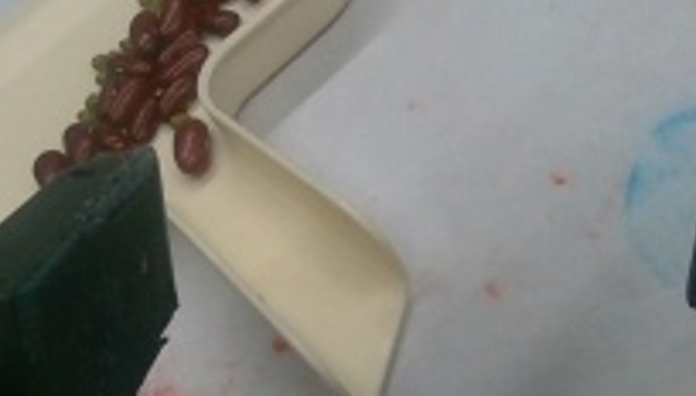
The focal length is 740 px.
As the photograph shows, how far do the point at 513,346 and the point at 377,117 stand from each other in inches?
2.68

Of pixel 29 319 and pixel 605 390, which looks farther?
pixel 605 390

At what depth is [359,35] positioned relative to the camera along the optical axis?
0.199 meters

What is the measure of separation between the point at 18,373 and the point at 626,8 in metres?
0.158

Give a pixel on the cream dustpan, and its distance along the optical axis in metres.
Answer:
[11,155], 0.214 metres

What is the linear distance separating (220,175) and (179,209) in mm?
13

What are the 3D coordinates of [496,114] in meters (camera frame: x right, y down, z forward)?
(0.035, -0.019, 0.173)

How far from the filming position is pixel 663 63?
167 mm

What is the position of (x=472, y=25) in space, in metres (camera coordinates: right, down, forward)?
(0.032, -0.044, 0.190)

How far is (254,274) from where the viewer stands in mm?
169

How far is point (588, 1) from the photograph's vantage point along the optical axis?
183 millimetres

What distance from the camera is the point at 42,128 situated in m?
0.217

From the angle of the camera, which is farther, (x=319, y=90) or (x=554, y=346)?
(x=319, y=90)

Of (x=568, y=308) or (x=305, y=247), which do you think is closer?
(x=568, y=308)

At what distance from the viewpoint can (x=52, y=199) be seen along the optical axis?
0.093m

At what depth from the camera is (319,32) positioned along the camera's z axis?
7.94 inches

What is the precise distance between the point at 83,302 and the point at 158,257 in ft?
0.071

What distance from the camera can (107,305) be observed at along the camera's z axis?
0.292 feet
